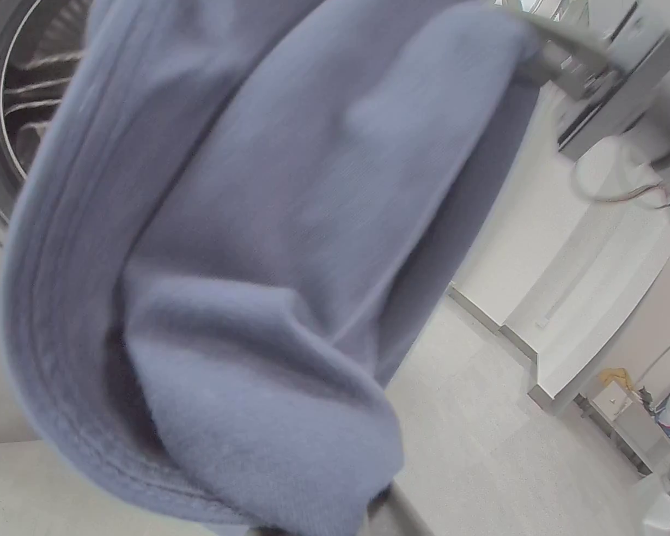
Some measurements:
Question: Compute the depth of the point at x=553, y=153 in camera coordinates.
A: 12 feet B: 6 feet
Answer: B

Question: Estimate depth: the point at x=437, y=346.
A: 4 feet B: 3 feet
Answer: A

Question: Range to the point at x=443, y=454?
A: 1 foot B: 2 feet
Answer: B

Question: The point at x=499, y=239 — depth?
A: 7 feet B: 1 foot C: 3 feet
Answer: A

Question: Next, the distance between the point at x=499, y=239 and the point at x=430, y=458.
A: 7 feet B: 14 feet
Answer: A

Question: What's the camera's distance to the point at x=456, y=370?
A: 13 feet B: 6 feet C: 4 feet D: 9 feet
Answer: C

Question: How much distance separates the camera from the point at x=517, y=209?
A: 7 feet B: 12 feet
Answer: A

